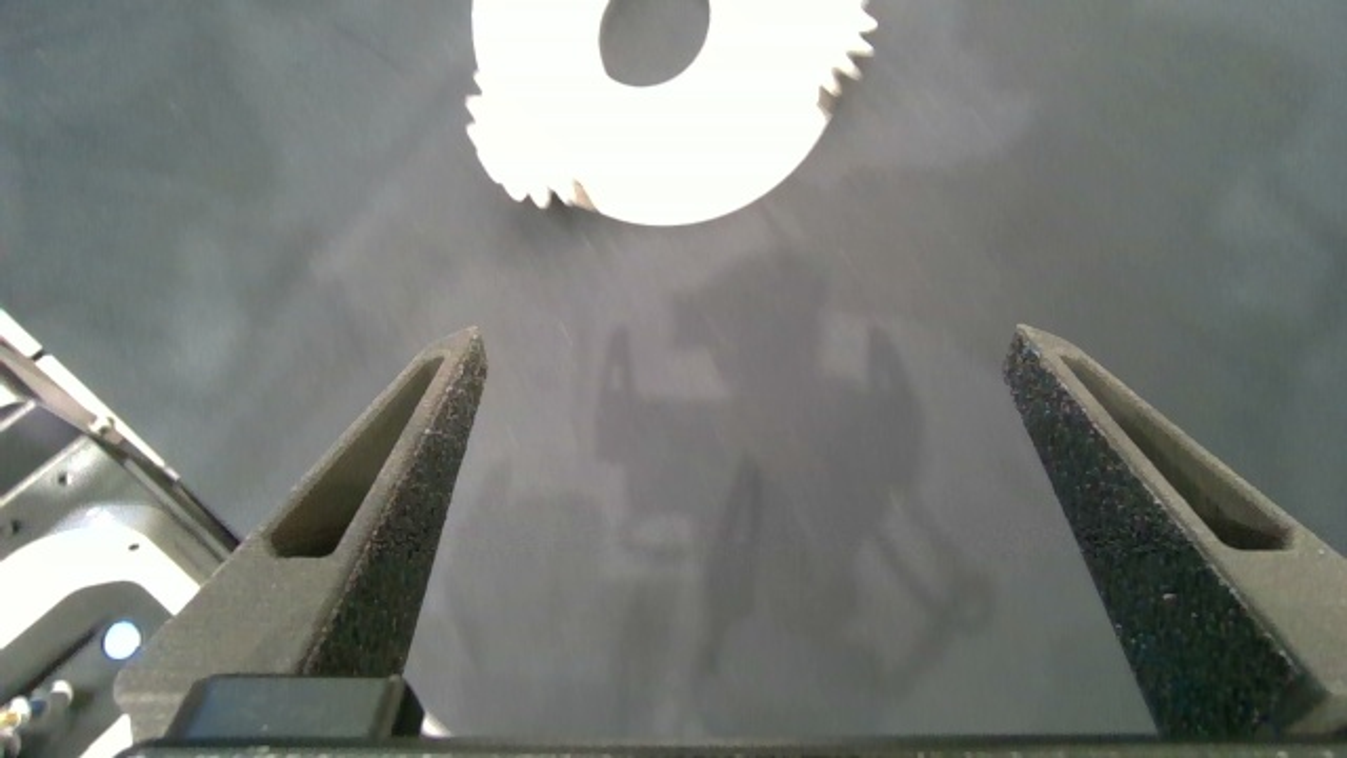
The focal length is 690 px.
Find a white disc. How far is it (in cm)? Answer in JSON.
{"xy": [655, 127], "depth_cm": 26.9}
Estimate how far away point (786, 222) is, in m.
0.274
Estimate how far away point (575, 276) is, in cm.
28.8
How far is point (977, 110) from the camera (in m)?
0.260
